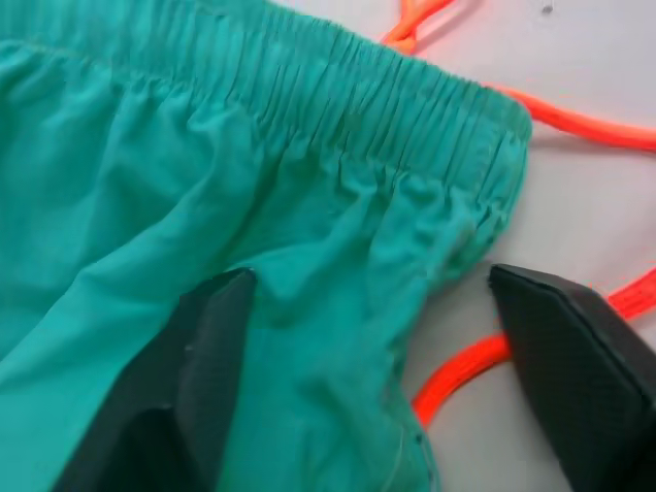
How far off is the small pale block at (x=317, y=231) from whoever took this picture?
no small pale block in view

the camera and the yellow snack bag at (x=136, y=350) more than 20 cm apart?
yellow snack bag not visible

